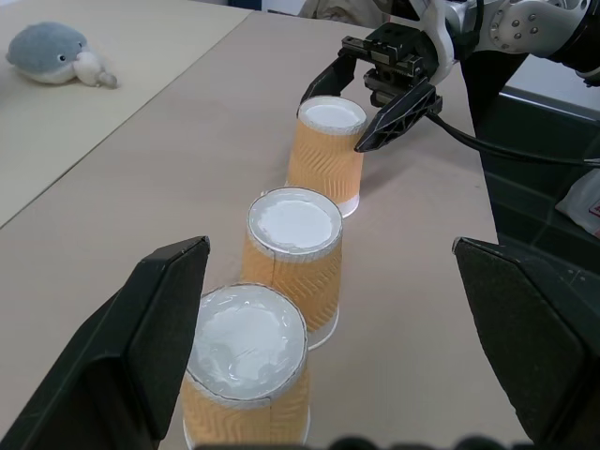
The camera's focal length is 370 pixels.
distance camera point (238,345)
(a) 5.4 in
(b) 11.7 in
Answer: a
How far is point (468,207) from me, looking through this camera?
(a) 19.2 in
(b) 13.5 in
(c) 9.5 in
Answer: b
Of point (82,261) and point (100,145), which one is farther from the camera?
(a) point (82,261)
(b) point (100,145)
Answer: b
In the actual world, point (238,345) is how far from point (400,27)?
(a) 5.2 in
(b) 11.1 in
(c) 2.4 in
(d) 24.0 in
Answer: b
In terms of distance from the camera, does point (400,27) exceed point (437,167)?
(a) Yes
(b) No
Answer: b
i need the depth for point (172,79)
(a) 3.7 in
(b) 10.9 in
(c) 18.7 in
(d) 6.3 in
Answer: c
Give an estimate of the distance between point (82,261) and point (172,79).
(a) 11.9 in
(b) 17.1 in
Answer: a
